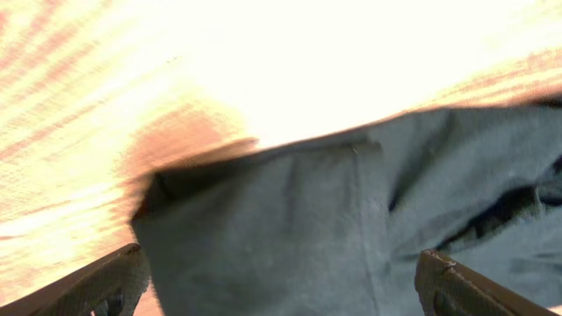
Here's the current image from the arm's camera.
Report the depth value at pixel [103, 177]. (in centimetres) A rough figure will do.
20 centimetres
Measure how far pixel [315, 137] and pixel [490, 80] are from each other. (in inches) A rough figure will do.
6 inches
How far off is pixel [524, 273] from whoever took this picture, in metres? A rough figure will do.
0.26 metres
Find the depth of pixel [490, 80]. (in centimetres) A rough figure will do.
23 centimetres
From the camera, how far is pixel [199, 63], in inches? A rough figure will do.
8 inches
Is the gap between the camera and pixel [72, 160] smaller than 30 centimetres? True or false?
true
